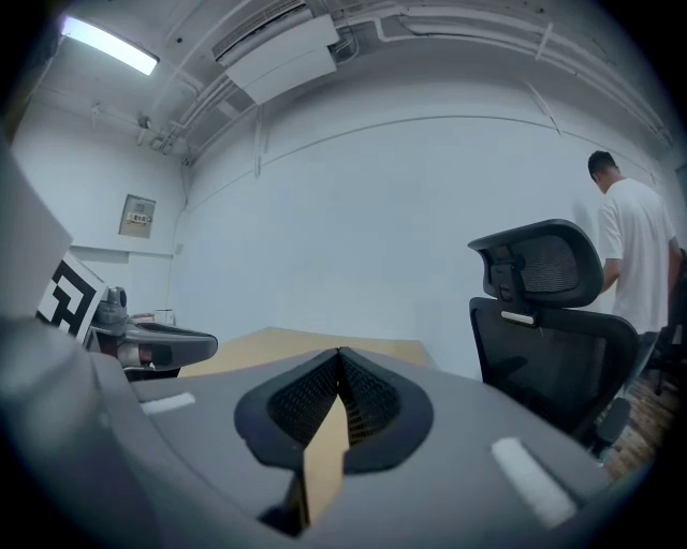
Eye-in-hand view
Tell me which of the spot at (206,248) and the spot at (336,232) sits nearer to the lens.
The spot at (336,232)
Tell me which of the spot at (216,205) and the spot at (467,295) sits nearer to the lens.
The spot at (467,295)
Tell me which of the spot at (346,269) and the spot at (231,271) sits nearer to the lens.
The spot at (346,269)
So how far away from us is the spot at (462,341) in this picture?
712 millimeters
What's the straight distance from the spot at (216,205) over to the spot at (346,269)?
1769 millimeters
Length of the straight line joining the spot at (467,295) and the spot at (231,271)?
1776 millimeters
